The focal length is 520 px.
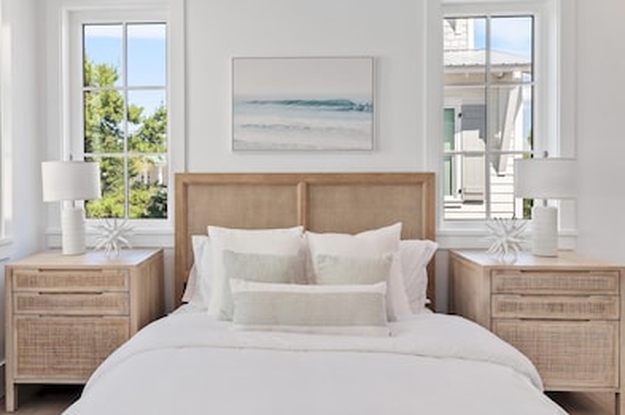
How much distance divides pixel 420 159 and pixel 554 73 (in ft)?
3.16

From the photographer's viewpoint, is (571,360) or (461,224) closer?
(571,360)

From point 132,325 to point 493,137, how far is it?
2.40 m

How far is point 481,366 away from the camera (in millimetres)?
1955

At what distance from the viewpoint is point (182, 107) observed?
10.1 feet

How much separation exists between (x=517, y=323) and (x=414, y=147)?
1130mm

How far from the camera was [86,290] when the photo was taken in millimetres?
2571

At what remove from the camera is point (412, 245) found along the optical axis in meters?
2.89

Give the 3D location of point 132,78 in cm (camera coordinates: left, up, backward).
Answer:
(115, 83, -321)

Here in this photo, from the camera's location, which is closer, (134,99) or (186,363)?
(186,363)

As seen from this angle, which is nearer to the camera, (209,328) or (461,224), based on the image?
(209,328)

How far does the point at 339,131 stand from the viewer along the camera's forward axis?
10.3 ft

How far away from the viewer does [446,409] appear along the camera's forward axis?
5.06 feet

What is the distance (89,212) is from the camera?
325 cm

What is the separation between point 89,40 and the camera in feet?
10.5

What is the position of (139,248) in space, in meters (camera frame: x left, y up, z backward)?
(1.06, -0.25, -3.11)

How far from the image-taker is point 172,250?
317 cm

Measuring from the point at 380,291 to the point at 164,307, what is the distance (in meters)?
1.47

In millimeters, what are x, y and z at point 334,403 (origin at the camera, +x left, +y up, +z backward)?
(-61, -567, -1552)

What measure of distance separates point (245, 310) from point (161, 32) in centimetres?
196

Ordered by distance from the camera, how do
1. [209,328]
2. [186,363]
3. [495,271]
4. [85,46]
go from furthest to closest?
[85,46] > [495,271] > [209,328] > [186,363]

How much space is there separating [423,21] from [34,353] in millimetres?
2850

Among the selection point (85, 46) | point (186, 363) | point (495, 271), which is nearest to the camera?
point (186, 363)
